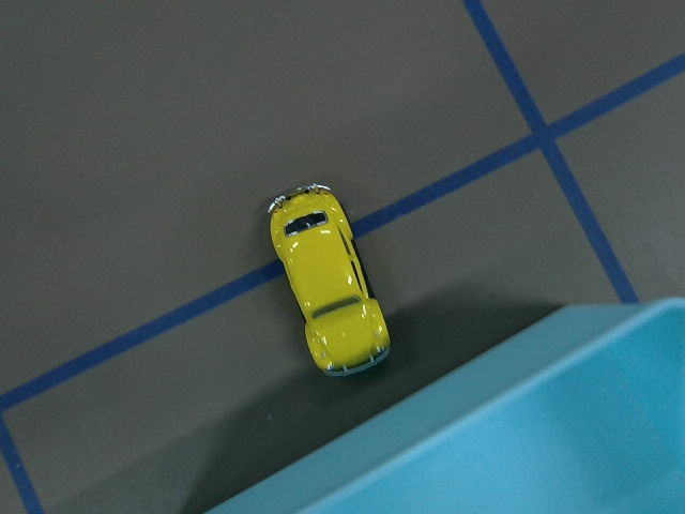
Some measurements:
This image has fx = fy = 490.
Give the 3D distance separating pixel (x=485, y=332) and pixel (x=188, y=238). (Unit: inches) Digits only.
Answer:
7.8
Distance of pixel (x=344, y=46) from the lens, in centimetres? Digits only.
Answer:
31.7
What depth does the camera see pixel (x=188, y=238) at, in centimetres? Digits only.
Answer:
32.0
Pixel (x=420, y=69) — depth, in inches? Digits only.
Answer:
12.3
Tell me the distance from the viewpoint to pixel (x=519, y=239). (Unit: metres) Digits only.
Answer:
0.307
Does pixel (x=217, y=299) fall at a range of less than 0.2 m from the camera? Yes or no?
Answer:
no
